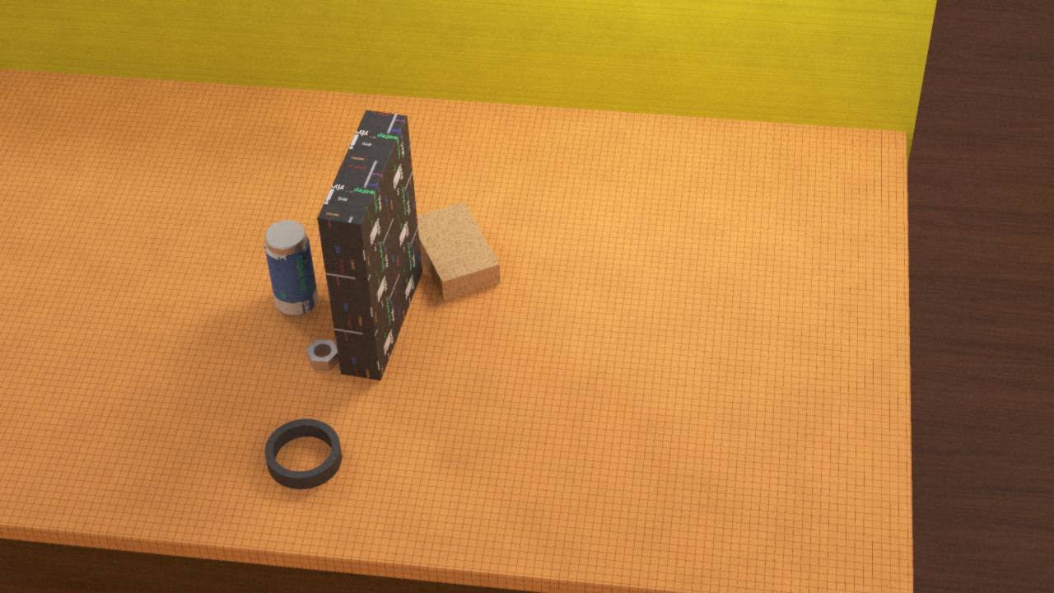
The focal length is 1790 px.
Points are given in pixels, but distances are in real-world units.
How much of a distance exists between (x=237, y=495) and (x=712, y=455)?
0.614 meters

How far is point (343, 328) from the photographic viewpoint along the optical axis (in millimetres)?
2356

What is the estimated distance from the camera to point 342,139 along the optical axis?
275.9 cm

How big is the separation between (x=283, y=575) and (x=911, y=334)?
1265 mm

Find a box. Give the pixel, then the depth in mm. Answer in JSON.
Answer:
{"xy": [456, 251], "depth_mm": 2529}

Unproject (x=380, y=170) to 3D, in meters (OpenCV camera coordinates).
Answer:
(-0.187, -0.159, 2.270)

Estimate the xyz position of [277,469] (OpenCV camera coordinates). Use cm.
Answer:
(-31.9, 22.1, 228.9)

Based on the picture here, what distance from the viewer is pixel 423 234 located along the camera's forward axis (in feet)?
8.380

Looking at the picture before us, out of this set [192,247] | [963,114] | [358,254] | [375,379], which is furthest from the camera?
[963,114]

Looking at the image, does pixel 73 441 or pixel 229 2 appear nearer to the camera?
pixel 73 441

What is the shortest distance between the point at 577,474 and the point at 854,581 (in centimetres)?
37.4

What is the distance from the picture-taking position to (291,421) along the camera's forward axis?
2374 millimetres

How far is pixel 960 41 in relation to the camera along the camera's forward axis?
4001 millimetres

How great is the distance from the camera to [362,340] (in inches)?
93.11

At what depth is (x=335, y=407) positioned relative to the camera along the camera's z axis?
2389mm

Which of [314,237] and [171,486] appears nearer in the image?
[171,486]

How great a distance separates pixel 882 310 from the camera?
248.5 centimetres

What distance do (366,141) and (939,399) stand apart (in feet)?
4.691
